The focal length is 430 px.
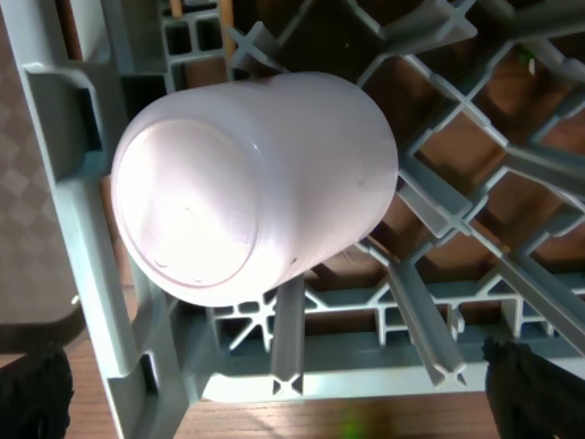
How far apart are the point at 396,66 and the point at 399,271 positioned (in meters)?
0.095

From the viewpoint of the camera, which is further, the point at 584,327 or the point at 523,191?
the point at 523,191

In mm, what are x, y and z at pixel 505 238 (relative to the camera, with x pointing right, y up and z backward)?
(108, -10, -224)

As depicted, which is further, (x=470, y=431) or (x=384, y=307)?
(x=470, y=431)

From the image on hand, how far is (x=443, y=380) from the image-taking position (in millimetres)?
139

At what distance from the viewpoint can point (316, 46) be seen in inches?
7.71

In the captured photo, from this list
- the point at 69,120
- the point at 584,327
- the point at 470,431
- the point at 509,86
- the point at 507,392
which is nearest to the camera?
the point at 507,392

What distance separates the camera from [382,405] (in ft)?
0.847

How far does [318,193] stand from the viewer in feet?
0.363

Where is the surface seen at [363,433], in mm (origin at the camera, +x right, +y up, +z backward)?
(44, -131, -265)

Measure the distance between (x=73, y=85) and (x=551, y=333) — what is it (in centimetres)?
23.7

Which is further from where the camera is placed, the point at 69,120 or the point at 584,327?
the point at 584,327

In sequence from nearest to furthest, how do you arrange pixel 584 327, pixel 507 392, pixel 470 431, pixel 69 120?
pixel 507 392
pixel 69 120
pixel 584 327
pixel 470 431

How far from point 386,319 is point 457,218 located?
113mm

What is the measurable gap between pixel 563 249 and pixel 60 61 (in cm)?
23.4

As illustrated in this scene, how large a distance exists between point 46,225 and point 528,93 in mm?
248

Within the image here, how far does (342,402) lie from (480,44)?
0.206 meters

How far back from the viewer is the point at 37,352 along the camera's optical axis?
8.2 cm

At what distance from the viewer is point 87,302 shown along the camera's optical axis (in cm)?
12.6

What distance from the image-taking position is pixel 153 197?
10.6 centimetres

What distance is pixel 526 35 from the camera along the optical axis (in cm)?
16.8

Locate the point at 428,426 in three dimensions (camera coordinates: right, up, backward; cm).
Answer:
(8.2, -12.5, -26.2)

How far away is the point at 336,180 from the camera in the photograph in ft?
0.389
